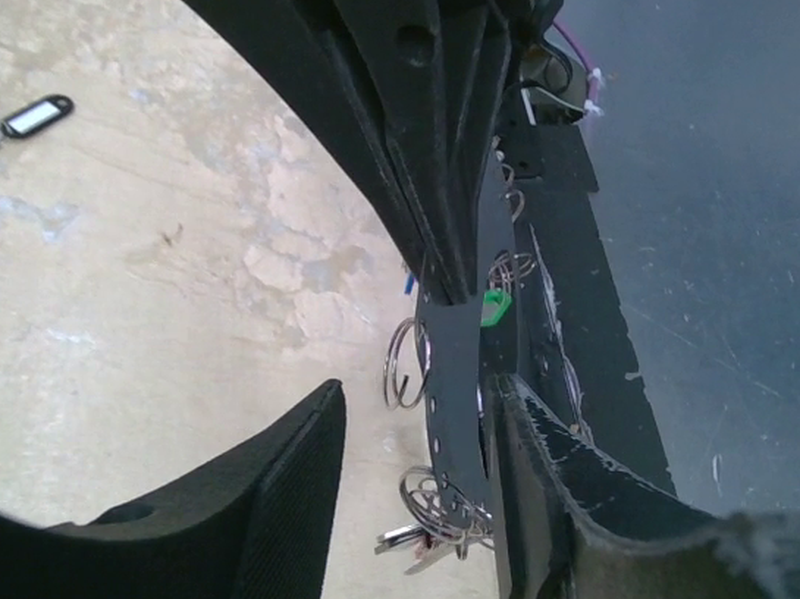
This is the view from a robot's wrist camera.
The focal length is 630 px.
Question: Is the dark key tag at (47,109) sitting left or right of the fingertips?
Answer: left

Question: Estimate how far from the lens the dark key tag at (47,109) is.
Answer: Approximately 42.7 centimetres.

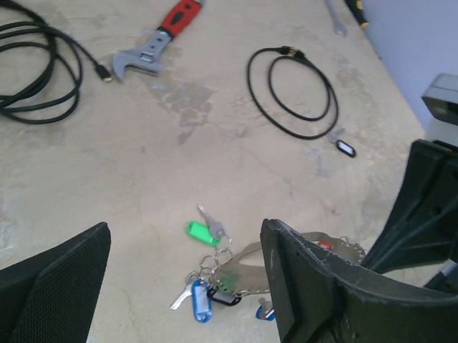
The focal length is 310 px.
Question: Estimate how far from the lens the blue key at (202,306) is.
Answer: Approximately 36.7 centimetres.

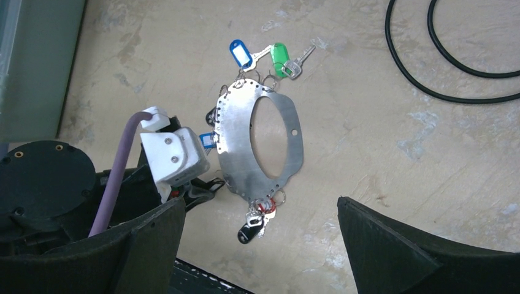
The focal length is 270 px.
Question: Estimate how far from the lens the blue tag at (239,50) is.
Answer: Approximately 38.4 centimetres.

